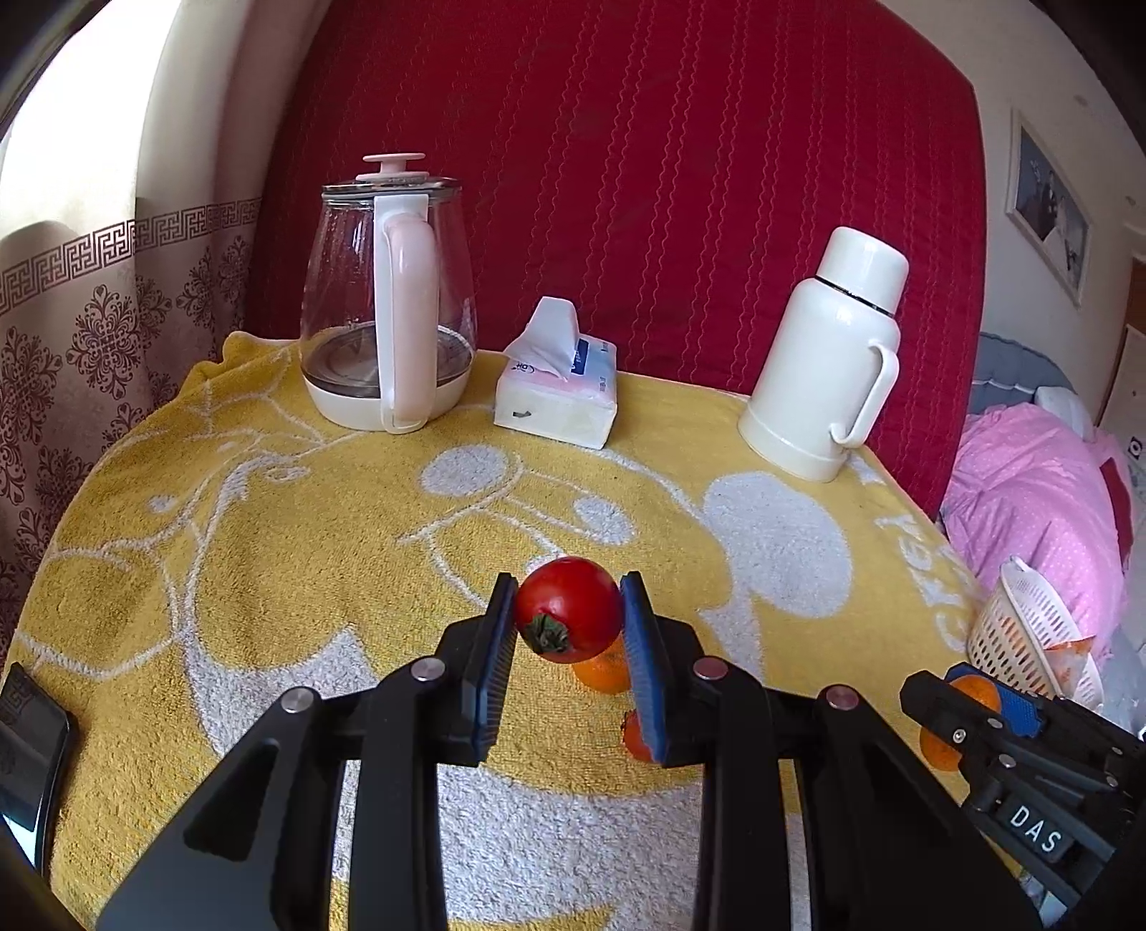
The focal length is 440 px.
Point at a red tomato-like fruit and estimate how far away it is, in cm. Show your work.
Position in the image: (566, 609)
Opposite edges: (525, 640), (613, 581)
Apparent size = √((613 − 525)² + (640 − 581)²) = 106 px
Physical size ≈ 2.8 cm
Distance = focal length × physical size / apparent size = 440 × 2.8 / 106 = 11.6 cm
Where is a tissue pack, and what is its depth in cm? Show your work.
Position in the image: (574, 409)
Opposite edges: (503, 371), (616, 398)
Apparent size = √((616 − 503)² + (398 − 371)²) = 116 px
Physical size ≈ 8.8 cm
Distance = focal length × physical size / apparent size = 440 × 8.8 / 116 = 33.4 cm
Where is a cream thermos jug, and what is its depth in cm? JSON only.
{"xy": [829, 373], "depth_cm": 33.9}
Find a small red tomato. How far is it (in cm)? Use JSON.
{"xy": [627, 725], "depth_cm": 16.3}
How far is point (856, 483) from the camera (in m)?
0.414
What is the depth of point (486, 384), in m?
0.399
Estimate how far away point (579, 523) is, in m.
0.269
